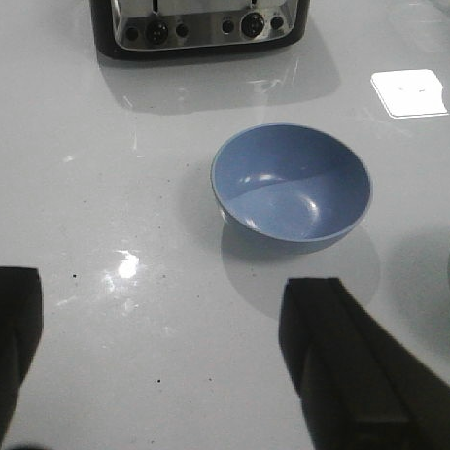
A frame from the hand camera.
narrower than 5.4 centimetres, the blue bowl?
1: Yes 2: No
2
distance camera the blue bowl
1: 92 centimetres 2: 46 centimetres
2
